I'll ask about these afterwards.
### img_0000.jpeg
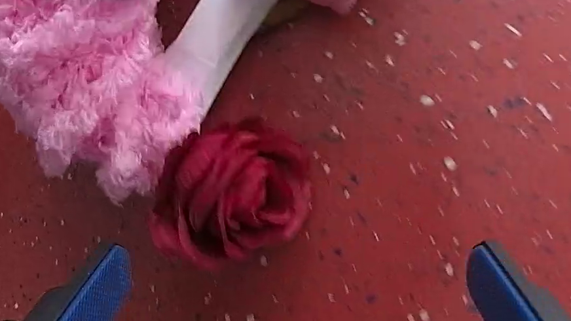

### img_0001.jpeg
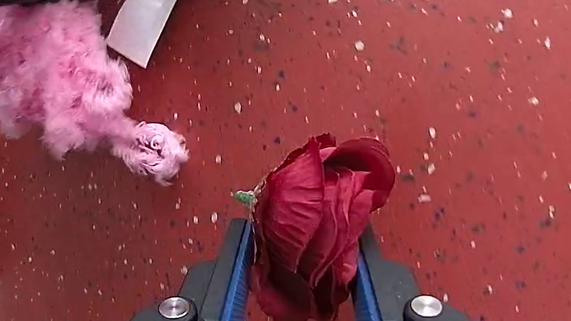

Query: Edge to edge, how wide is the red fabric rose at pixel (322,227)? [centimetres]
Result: It's about 2.8 centimeters across.
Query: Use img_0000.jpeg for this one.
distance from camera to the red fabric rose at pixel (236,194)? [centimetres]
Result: 11.5 centimeters, roughly.
